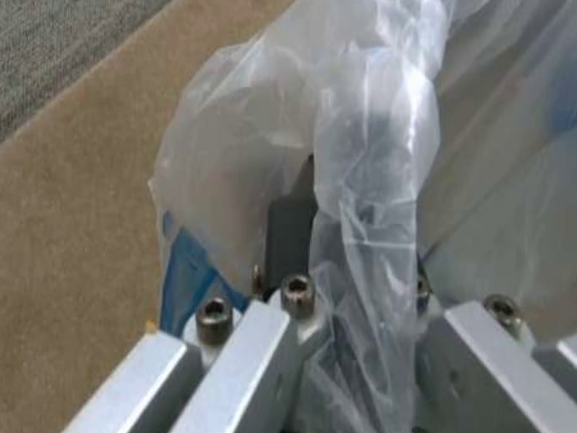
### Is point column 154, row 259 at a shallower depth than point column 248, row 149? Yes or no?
No

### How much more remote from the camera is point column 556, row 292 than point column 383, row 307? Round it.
Approx. 0.12 meters

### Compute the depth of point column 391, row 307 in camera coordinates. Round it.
Approx. 0.10 meters

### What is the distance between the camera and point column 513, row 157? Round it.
Approx. 0.21 meters

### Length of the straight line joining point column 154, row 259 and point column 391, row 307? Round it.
Approx. 0.40 meters

